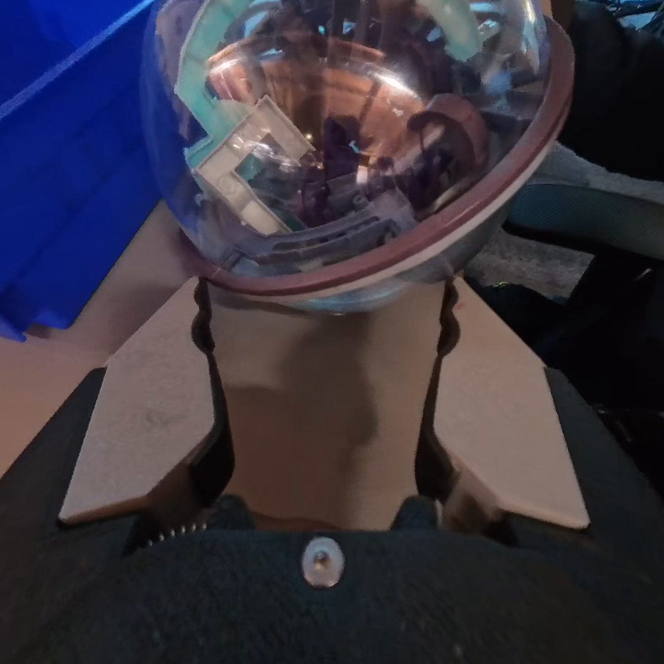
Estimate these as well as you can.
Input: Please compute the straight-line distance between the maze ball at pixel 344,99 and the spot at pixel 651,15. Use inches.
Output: Just about 161.3 inches.
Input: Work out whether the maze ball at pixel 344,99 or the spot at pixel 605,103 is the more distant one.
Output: My answer is the spot at pixel 605,103.
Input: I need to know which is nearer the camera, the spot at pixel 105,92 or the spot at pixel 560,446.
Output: The closer one is the spot at pixel 560,446.
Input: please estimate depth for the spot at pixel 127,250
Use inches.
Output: I'd say 8.4 inches.
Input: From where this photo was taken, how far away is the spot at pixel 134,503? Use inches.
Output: Looks like 2.4 inches.
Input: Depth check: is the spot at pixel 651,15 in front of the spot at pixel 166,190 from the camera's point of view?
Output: no
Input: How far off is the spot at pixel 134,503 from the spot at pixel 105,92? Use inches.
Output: Around 6.9 inches, point to point.
